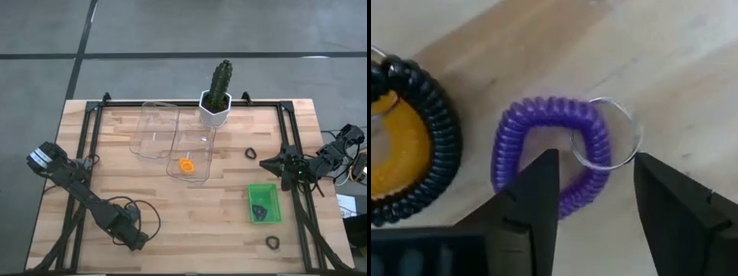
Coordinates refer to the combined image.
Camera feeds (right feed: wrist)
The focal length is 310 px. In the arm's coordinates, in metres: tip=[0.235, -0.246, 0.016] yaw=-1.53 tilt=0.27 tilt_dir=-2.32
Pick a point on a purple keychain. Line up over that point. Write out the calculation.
Purple keychain: pixel (595, 143)
Spot straight below the gripper: (601, 165)
Error right in the image ≈ -0.004 m
Error up in the image ≈ 0.011 m
Image right, in the arm's axes = (cos(yaw), sin(yaw)) = (cos(-1.53), sin(-1.53)) = (0.041, -0.999)
Image up, in the arm's axes = (-sin(yaw), cos(yaw)) = (0.999, 0.041)
Move = error right × image right + error up × image up = -0.004 × (0.041, -0.999) + 0.011 × (0.999, 0.041) = (0.011, 0.004) m
New position = tip + move = (0.235, -0.246) + (0.011, 0.004) = (0.246, -0.242) m
Length of the move = √(0.011² + 0.004²) = 0.012 m
Lined up already (within 0.02 m)? 0.012 < 0.02, so yes
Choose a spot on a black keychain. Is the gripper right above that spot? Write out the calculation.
Black keychain: pixel (382, 143)
Spot straight below the gripper: (601, 165)
Error right in the image ≈ -0.072 m
Error up in the image ≈ 0.013 m
Image right, in the arm's axes = (cos(yaw), sin(yaw)) = (cos(-1.53), sin(-1.53)) = (0.041, -0.999)
Image up, in the arm's axes = (-sin(yaw), cos(yaw)) = (0.999, 0.041)
Move = error right × image right + error up × image up = -0.072 × (0.041, -0.999) + 0.013 × (0.999, 0.041) = (0.010, 0.072) m
New position = tip + move = (0.235, -0.246) + (0.010, 0.072) = (0.245, -0.174) m
Length of the move = √(0.010² + 0.072²) = 0.073 m
Lined up (within 0.02 m)? 0.073 ≥ 0.02, so no
